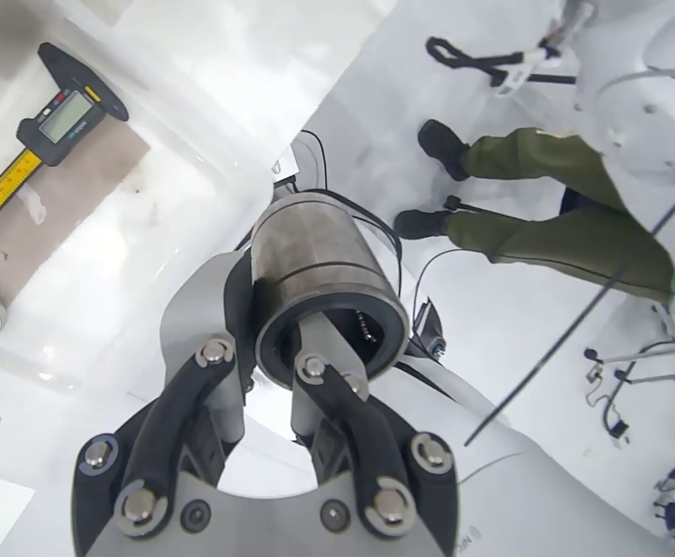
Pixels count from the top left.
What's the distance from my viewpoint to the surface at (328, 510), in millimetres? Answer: 61
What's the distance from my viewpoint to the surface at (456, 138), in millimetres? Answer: 1216
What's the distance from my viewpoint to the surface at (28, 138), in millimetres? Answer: 198
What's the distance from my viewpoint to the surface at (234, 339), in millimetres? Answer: 100
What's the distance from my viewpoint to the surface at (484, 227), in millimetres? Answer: 1112
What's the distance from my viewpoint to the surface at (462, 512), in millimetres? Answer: 327
